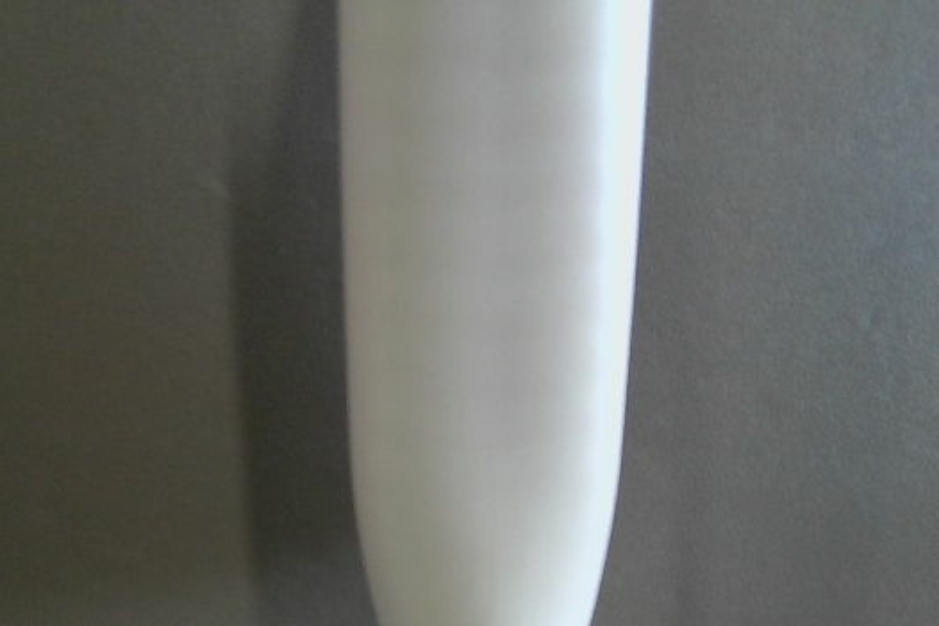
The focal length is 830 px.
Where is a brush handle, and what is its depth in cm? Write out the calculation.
Location: (493, 111)
Opposite edges: (350, 428), (620, 428)
Size in pixels = 620 − 350 = 270 px
Actual size ≈ 3.8 cm
Distance = focal length × actual size ÷ size in pixels = 830 × 3.8 ÷ 270 = 11.7 cm
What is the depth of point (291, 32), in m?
0.172
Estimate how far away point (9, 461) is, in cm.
18.1
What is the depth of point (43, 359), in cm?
17.8
